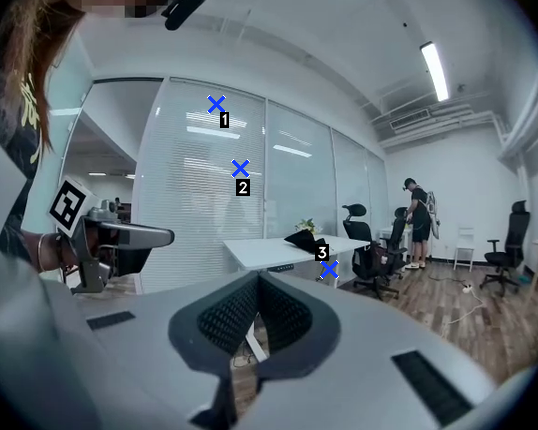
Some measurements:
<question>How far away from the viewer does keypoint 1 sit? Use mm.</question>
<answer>about 1122 millimeters</answer>
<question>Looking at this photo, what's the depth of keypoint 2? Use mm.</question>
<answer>about 1251 millimeters</answer>
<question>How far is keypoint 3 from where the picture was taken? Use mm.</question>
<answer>about 1454 millimeters</answer>
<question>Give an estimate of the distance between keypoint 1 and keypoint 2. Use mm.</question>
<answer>about 731 millimeters</answer>
